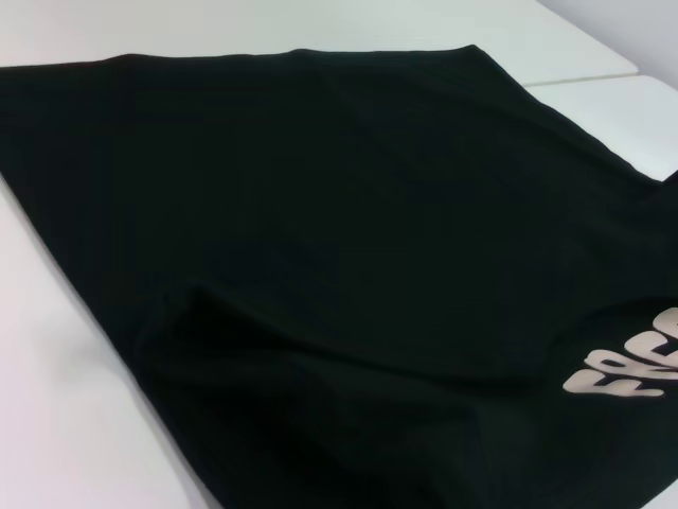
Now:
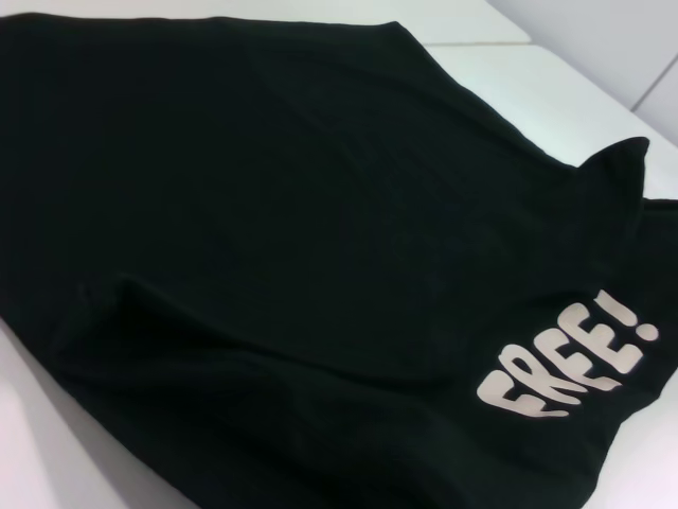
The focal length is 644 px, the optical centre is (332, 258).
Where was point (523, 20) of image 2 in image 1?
[628, 49]
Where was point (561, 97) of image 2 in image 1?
[677, 128]
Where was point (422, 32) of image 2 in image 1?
[523, 71]
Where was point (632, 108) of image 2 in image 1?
out of view
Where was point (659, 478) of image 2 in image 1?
out of view
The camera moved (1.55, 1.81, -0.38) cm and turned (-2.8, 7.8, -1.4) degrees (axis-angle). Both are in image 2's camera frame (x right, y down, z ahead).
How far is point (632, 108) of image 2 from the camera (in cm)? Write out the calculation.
Same point in image 1: out of view, so can't triangulate
Depth: about 90.3 cm
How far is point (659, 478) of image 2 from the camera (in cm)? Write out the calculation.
Same point in image 1: out of view, so can't triangulate
Depth: about 35.8 cm
